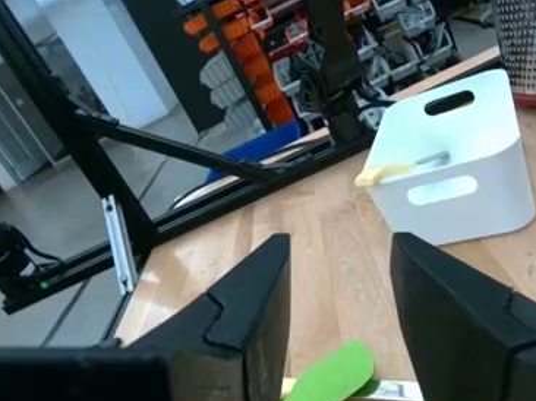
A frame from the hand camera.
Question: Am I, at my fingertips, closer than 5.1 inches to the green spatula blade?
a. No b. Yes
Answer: a. No

